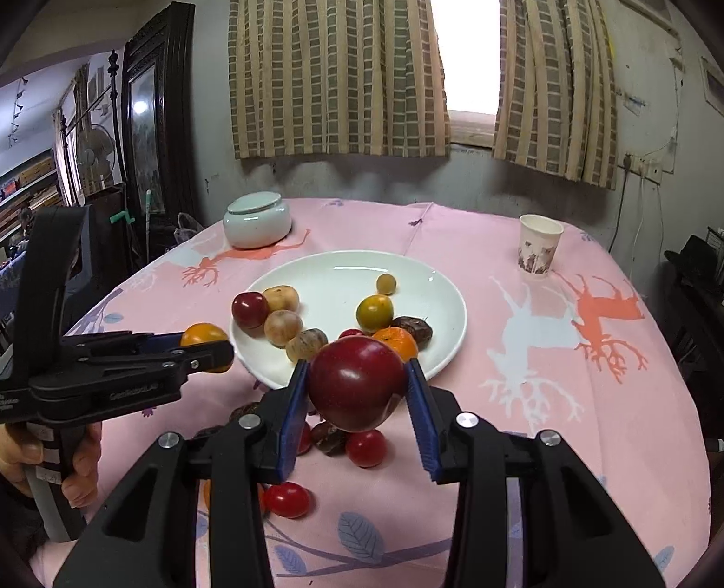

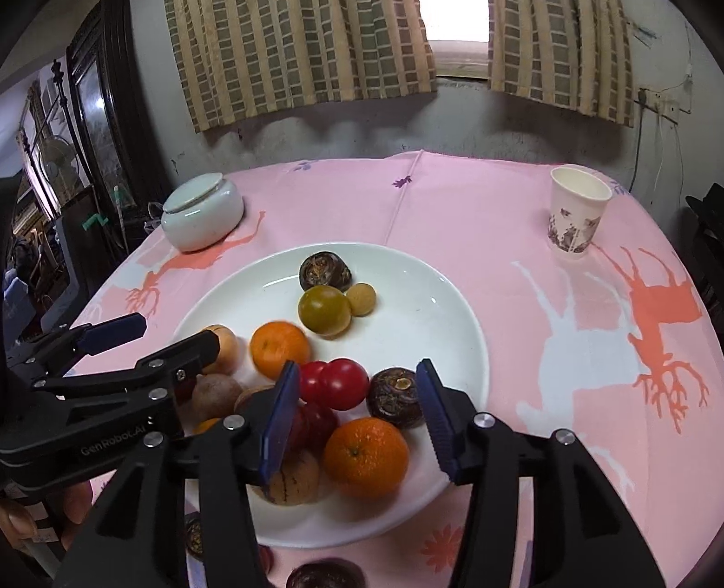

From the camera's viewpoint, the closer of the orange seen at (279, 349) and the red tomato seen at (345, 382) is the red tomato.
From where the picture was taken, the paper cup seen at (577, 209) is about 21cm away.
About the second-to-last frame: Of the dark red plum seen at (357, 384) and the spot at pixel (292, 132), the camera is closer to the dark red plum seen at (357, 384).
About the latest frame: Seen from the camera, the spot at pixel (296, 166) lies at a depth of 52cm.
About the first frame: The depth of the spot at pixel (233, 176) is 127cm.
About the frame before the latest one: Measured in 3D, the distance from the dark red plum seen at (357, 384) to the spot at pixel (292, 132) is 119cm.
